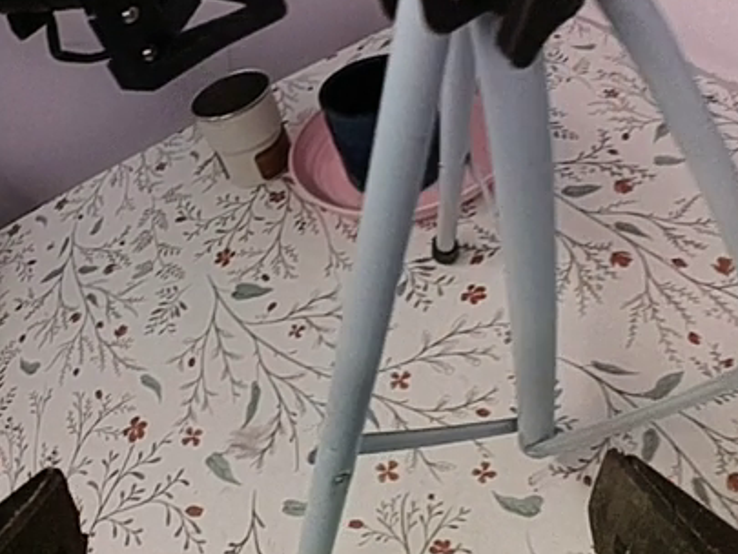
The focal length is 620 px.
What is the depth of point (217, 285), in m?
0.48
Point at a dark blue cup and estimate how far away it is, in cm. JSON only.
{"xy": [350, 92], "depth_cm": 50.4}
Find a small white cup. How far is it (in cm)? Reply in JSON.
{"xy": [237, 110], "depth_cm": 51.3}
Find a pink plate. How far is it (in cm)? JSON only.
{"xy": [317, 172], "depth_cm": 54.0}
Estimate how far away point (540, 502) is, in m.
0.29
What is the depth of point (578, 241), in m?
0.41
